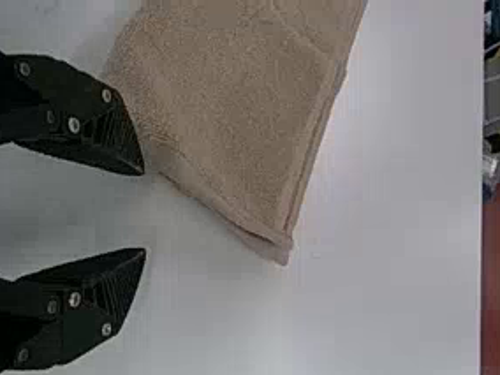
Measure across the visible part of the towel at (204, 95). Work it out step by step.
True size ≈ 17.5 cm
Edge pixels: (106, 65), (323, 132)
Size in pixels = √((323 - 106)² + (132 - 65)²) = 227 px
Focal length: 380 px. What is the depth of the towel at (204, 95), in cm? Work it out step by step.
Distance = focal length · true size / size in pixels = 380 · 17.5 / 227 = 29.3 cm
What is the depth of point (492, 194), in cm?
214.2
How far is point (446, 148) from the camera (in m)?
0.471
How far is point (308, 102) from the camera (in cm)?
32.6
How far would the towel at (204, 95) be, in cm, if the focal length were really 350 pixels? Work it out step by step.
Distance = focal length · true size / size in pixels = 350 · 17.5 / 227 = 27.0 cm
